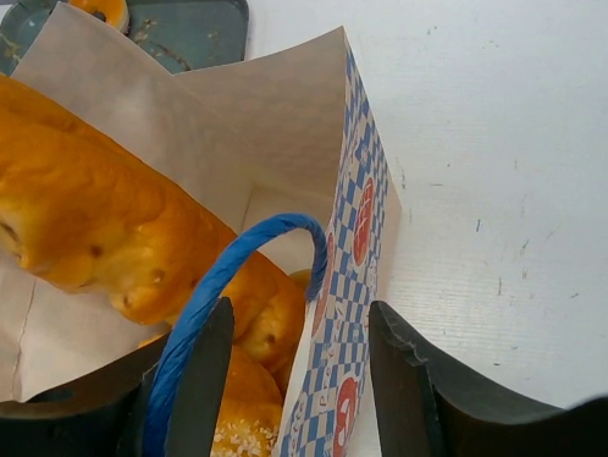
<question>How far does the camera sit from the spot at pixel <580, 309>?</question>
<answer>407 mm.</answer>
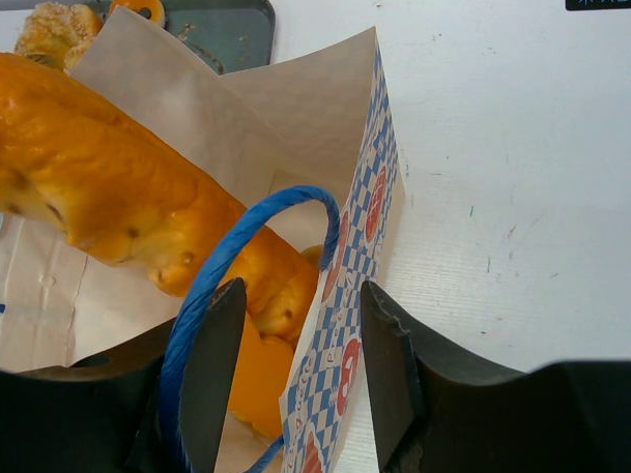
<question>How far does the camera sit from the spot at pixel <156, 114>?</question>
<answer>262 mm.</answer>
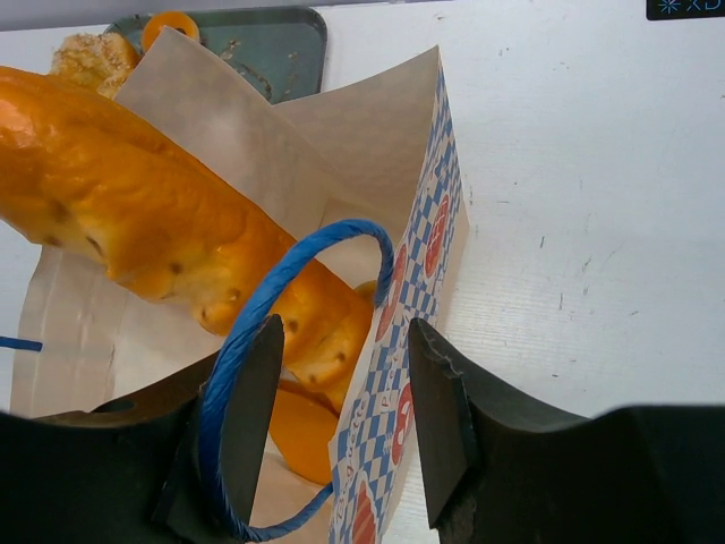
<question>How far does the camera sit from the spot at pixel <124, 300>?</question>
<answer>262 mm.</answer>
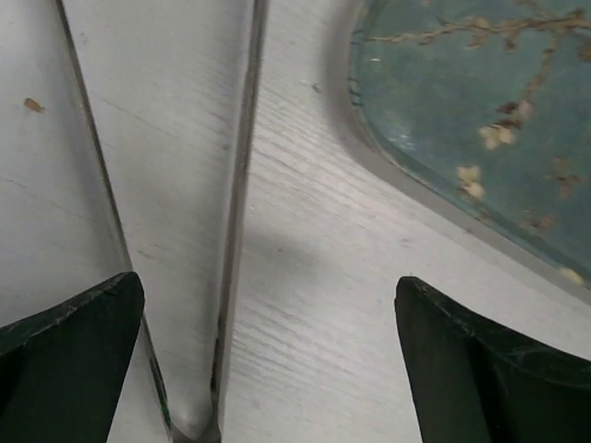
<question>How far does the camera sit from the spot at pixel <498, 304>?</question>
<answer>222 mm.</answer>
